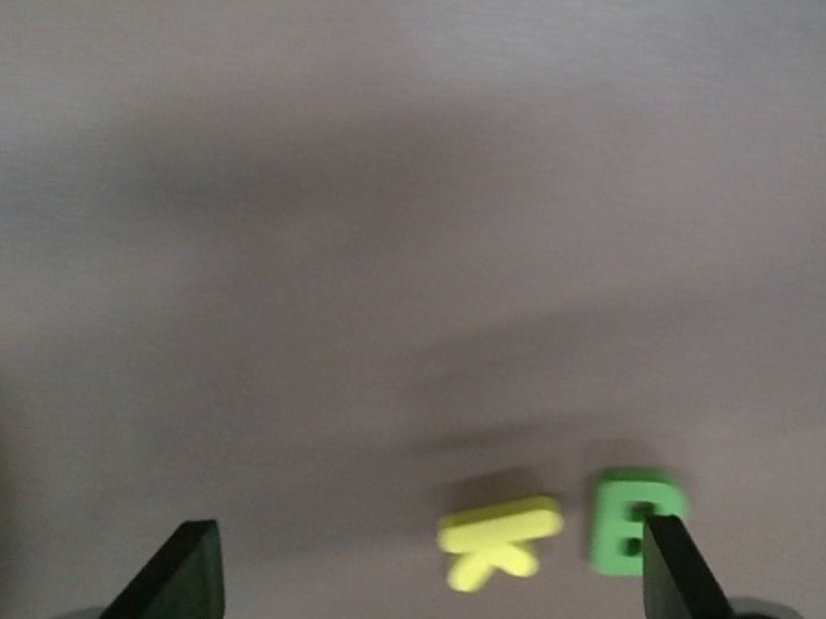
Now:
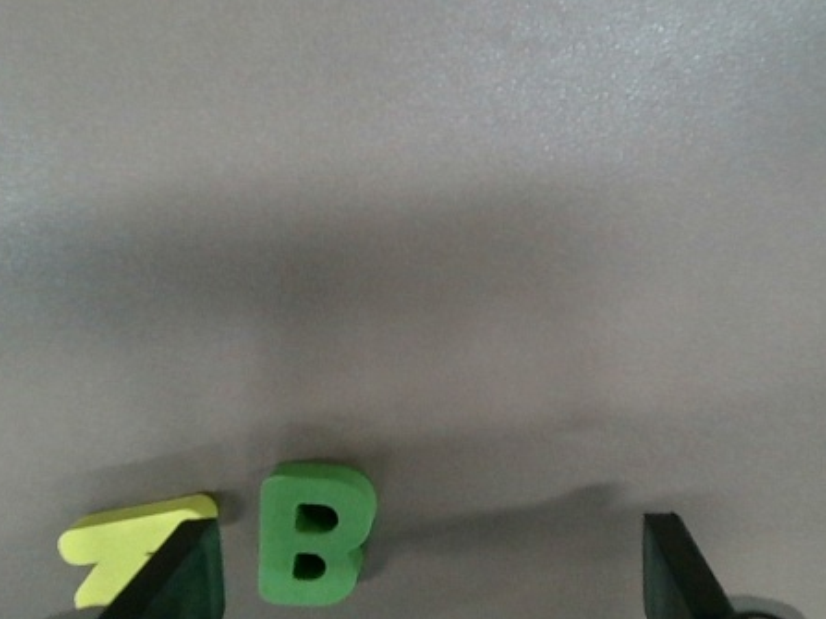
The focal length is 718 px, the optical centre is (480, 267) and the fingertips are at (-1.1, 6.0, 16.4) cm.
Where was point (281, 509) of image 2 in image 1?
[617, 504]
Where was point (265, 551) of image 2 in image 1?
[601, 536]
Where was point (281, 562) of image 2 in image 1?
[613, 544]
